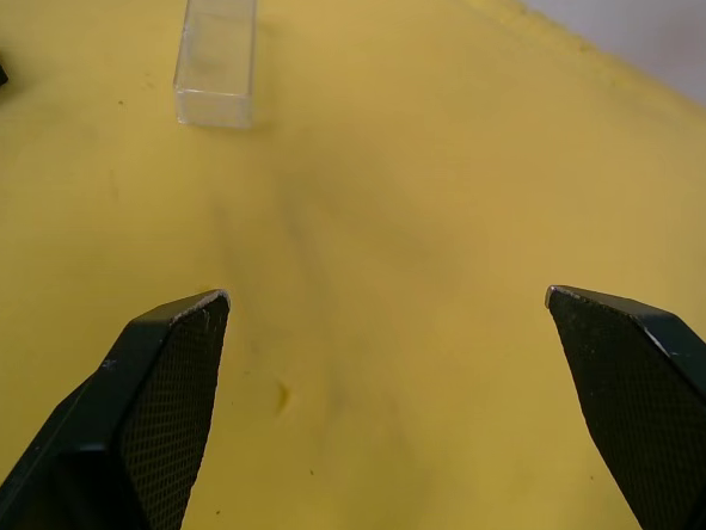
1. Is it the case that the surface at (x=203, y=313) lies farther from the camera than the surface at (x=317, y=269)?
nope
2. What's the distance from my viewpoint to the surface at (x=692, y=349)? I need it in millimeters. A rough figure will do.
69
3. Tell me how far into the scene the surface at (x=611, y=307) sits, measured from the camera. I need it in millimeters. A rough figure will do.
82
4. How far does the camera sit from the surface at (x=639, y=449)? I need it in millimeters. A rough figure will do.
73
5. How far away does the surface at (x=153, y=443) sit from the point where this was shot? I need it in millimeters. A rough figure will do.
64
6. How far does the surface at (x=141, y=330) lie from the point of view of this shot? I need it in millimeters. A rough figure will do.
72
